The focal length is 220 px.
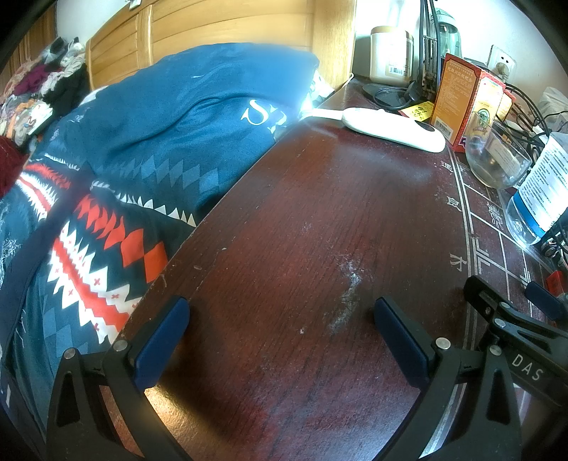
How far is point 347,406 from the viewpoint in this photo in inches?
2.82

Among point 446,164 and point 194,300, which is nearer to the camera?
point 194,300

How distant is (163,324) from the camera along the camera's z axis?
0.240 feet

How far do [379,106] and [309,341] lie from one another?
0.33 metres

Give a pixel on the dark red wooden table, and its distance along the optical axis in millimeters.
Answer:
(284, 220), 128 millimeters

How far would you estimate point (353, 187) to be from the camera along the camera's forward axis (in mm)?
147

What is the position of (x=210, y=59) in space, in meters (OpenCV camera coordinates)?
(-0.075, -0.187, 0.164)

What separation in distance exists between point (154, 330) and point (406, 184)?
18.9cm

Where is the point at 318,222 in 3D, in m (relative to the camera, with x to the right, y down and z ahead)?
(0.021, -0.009, 0.128)

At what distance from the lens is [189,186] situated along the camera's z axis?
0.15 metres

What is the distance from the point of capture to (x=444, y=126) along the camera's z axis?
0.687ft

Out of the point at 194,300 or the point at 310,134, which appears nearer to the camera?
the point at 194,300

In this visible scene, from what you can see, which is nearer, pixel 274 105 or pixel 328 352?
pixel 328 352

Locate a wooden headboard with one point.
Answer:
[213, 39]

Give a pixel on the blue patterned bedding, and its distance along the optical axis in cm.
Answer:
(149, 142), 17.2 cm

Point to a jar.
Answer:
(391, 57)

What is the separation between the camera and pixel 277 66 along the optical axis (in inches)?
7.52

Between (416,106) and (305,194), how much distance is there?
0.27m

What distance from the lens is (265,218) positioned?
12.9cm

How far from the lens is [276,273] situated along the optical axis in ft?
0.36

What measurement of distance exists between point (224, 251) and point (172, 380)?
2.88 inches
